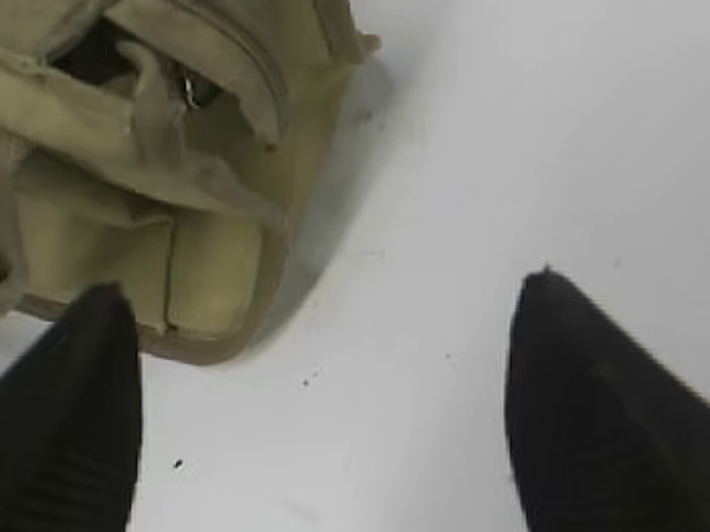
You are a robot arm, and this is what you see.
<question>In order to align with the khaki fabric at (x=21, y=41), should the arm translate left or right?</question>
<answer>left</answer>
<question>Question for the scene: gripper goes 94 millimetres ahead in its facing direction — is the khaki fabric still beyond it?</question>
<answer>yes</answer>
